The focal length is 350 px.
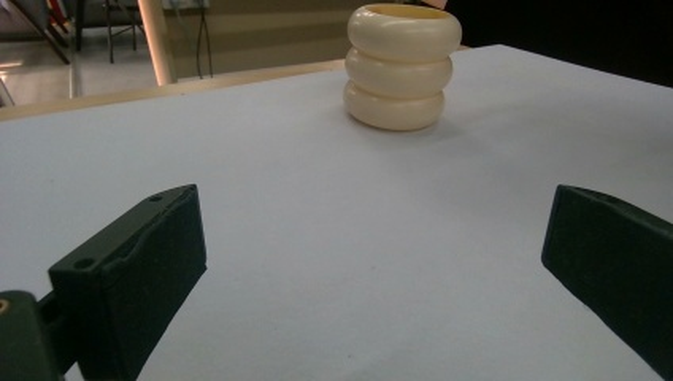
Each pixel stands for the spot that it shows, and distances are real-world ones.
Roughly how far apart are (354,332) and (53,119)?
0.341 meters

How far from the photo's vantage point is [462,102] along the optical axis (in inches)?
16.13

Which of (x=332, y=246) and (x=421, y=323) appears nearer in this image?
(x=421, y=323)

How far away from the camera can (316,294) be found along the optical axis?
0.178 meters

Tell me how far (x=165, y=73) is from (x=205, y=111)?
1.366m

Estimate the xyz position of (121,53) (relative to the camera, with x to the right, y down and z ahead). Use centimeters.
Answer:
(-178.9, -114.4, 283.9)

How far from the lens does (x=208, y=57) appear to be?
4.683 feet

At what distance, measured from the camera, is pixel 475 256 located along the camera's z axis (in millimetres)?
205

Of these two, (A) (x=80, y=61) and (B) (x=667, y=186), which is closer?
(B) (x=667, y=186)

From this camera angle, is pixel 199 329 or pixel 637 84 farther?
pixel 637 84

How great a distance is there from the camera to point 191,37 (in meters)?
1.369

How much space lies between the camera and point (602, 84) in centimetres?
48.0

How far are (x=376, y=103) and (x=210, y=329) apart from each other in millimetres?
235

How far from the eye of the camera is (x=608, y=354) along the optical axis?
0.159 metres

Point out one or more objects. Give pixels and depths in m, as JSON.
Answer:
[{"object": "cup", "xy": [402, 69], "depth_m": 0.297}]

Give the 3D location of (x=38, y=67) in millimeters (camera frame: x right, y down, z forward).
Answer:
(-2185, -906, 2509)

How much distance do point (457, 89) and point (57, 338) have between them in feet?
1.537

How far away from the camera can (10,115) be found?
360mm
